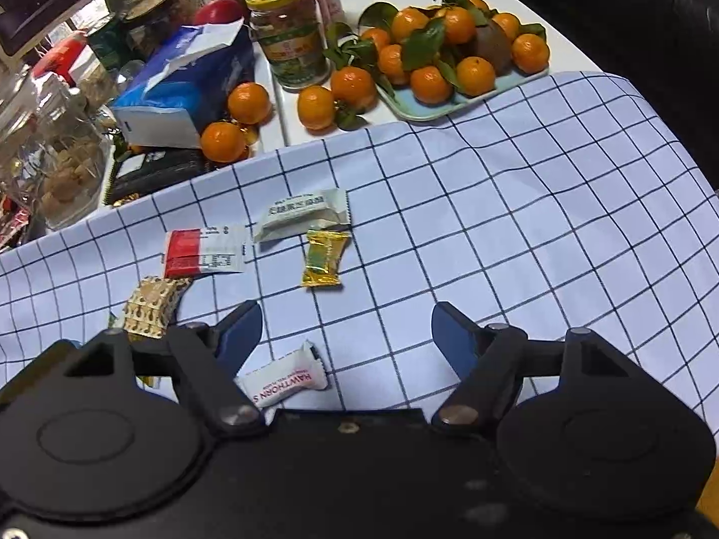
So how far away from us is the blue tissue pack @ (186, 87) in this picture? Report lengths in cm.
31.5 cm
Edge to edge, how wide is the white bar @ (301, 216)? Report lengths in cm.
2.9 cm
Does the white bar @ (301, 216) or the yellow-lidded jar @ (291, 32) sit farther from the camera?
the yellow-lidded jar
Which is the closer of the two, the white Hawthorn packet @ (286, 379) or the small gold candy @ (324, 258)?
the white Hawthorn packet
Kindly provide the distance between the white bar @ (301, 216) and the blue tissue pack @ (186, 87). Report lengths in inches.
6.7 in
